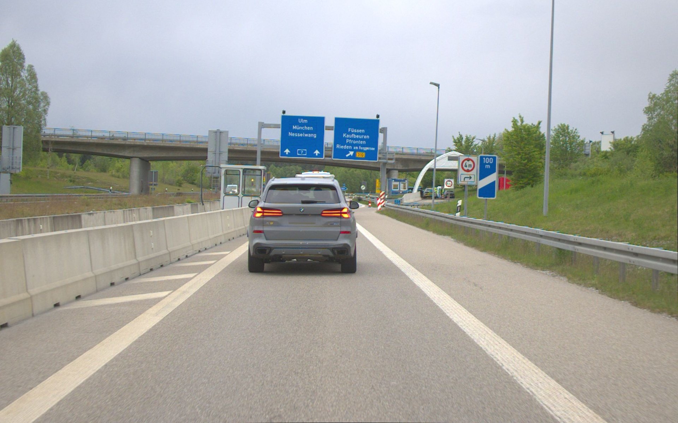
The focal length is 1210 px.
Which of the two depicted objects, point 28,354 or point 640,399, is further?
point 28,354

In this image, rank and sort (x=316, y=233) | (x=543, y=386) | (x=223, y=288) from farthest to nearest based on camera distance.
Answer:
(x=316, y=233)
(x=223, y=288)
(x=543, y=386)

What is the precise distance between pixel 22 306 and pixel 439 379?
541cm

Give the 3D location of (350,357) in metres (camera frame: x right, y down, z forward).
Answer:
(0.13, 1.37, 11.10)

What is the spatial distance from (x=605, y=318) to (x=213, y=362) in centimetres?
605

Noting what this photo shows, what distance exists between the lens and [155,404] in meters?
8.58

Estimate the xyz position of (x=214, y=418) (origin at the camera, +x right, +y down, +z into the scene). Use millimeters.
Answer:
(-816, 1398, 8056)

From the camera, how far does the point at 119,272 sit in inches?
728

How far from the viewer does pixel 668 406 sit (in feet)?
28.5

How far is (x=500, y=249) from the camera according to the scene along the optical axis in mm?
31890

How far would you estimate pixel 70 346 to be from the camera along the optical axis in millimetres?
11592

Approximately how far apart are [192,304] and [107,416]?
8089 mm

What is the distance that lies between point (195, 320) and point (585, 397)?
6.13 metres

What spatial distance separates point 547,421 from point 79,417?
3115mm

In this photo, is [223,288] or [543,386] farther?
[223,288]

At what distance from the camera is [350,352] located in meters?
11.4

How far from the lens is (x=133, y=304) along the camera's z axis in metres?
16.0

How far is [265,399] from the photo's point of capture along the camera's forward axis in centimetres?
883

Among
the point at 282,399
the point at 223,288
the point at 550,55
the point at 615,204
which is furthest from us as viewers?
the point at 615,204

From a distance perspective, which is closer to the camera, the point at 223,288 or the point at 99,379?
the point at 99,379

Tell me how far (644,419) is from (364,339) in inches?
180

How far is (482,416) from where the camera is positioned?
8270mm

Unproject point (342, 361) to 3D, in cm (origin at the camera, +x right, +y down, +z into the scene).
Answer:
(5, 138, 1086)
